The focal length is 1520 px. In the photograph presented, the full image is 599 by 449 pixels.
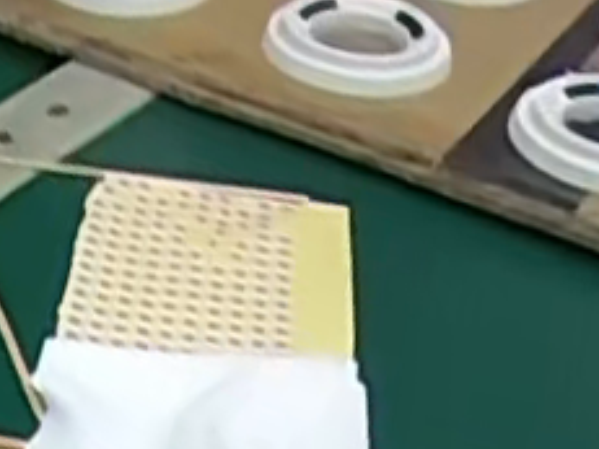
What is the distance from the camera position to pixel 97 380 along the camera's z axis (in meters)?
0.431

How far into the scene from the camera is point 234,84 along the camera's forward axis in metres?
0.591

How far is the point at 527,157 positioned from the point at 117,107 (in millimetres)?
169

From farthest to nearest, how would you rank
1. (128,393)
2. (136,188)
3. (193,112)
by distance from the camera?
(193,112) → (136,188) → (128,393)

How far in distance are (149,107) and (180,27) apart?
39mm

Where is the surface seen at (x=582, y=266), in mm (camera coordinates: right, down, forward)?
(97, 14, 539)

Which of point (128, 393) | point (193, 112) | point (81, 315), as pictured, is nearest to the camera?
point (128, 393)

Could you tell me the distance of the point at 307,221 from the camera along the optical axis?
1.757 ft

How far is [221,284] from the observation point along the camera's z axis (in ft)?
1.625

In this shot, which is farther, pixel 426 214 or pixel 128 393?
pixel 426 214

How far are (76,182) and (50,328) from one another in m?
0.101

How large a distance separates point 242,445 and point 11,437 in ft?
0.207

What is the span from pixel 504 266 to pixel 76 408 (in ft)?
0.632

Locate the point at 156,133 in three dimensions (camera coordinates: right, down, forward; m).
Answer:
(-0.059, -0.037, 0.621)

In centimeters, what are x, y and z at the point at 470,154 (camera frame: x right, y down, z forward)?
(6.2, -2.6, 56.5)

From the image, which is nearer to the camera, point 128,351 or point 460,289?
point 128,351

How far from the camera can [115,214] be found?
0.516m

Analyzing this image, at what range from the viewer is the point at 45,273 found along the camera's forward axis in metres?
0.481

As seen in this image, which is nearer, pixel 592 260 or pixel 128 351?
pixel 128 351

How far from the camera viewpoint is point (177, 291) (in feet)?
1.604

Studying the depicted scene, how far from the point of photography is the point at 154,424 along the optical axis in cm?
41.1

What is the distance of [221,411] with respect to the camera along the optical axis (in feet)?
1.367

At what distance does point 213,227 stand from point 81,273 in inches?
2.18
